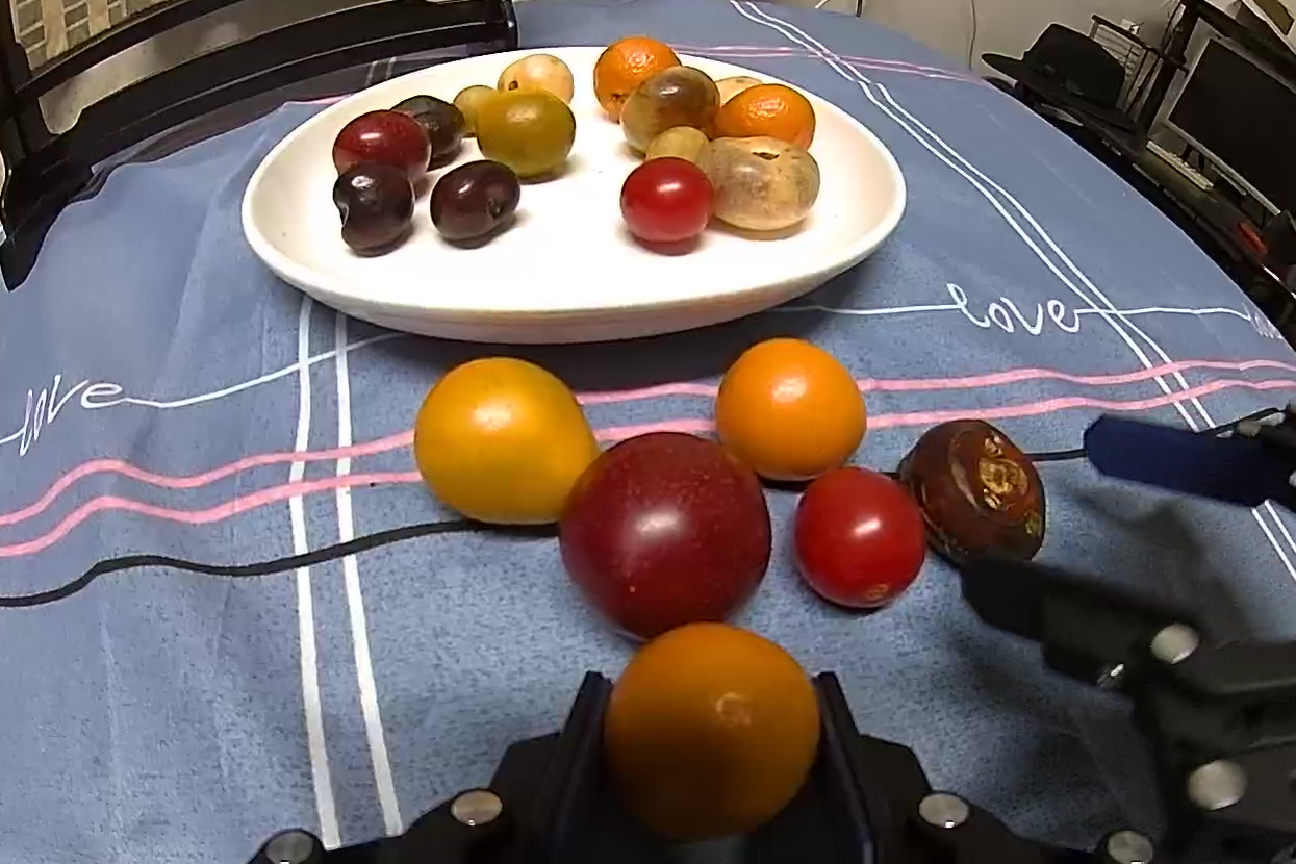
Which is farther away in this picture, the white plate or the orange-yellow fruit at 709,727? Tell me briefly.
=> The white plate, I'd say.
What gripper opening do I need for the orange-yellow fruit at 709,727 in millimeters? Tell me briefly.
=> Roughly 35 millimetres.
The white plate at 564,275 is how far from the dark purple fruit at 473,200 in millimeters? Tell me briefly.
=> Roughly 42 millimetres in a straight line.
